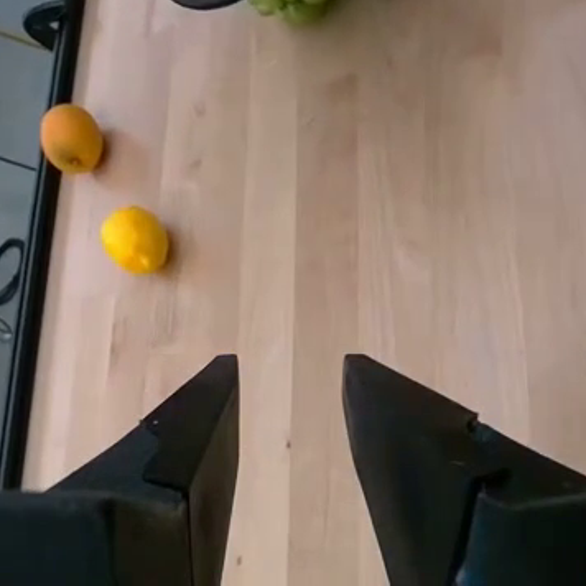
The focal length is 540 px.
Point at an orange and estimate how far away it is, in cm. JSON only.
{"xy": [69, 134], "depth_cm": 50.7}
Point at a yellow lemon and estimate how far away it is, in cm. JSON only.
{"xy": [132, 231], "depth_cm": 42.1}
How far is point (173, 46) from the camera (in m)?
0.51
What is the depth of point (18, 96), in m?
2.67
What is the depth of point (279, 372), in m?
0.36
